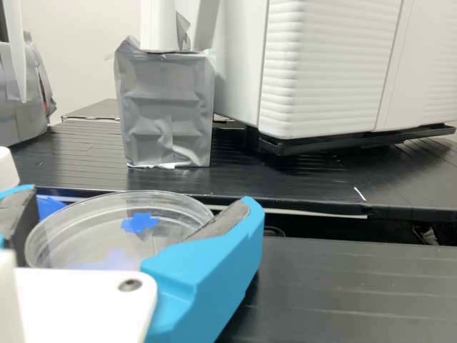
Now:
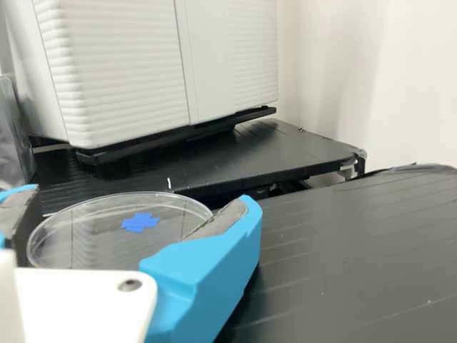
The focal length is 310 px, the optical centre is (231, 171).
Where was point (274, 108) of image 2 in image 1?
[454, 129]
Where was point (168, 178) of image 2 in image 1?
[354, 187]
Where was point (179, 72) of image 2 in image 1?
[384, 73]
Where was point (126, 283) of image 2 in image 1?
on the gripper
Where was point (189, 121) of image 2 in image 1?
[374, 127]
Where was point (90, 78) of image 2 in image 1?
[306, 67]
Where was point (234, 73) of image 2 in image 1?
[433, 82]
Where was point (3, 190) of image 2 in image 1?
[190, 160]
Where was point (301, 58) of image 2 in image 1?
out of view
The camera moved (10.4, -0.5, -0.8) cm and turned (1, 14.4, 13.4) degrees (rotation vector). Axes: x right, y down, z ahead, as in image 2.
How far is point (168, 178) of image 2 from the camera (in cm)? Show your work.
In image 1: (354, 187)
Lens distortion: small
Corrected for the turn = (354, 187) rotated by (-1, -14.4, -13.4) degrees = (272, 173)
Shift in x = 272 - 168 = 104 px
Pixels from centre = 272 - 231 = 41 px
Depth = (focal length * move right - pixels from centre * move ahead) / shift = (310 * 10.4 - 41 * (-0.8)) / 104 = (3224 - (-32.8)) / 104 = 3256.8 / 104 = 31.3 cm
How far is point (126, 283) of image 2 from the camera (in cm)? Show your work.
In image 1: it moves with the camera, so can't triangulate
Depth ~ 6.9 cm
